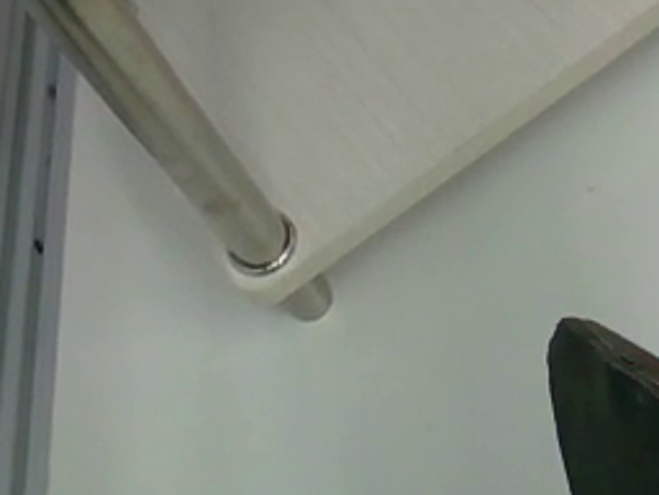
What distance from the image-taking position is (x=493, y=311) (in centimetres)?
45.0

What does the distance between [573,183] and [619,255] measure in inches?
1.61

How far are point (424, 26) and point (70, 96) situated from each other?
0.249m

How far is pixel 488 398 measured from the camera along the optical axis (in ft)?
1.427

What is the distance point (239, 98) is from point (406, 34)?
0.263 feet

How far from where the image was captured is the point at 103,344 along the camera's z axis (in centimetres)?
49.7

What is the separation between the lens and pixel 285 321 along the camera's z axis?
47.6 centimetres

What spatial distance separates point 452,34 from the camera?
43.9cm

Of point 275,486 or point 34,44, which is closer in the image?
point 275,486

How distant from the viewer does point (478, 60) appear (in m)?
0.430

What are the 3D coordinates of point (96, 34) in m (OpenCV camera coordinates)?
(-0.066, -0.060, 0.277)

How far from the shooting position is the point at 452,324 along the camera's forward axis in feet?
1.487

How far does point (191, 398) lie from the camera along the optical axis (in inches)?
18.59

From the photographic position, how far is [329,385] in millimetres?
457

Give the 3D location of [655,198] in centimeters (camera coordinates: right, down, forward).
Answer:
(14.3, -2.2, 45.2)

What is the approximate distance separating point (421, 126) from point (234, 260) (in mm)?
96

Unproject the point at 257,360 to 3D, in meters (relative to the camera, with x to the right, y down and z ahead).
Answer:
(-0.034, 0.053, 0.471)

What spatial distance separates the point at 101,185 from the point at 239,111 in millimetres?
124

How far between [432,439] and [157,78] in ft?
0.686
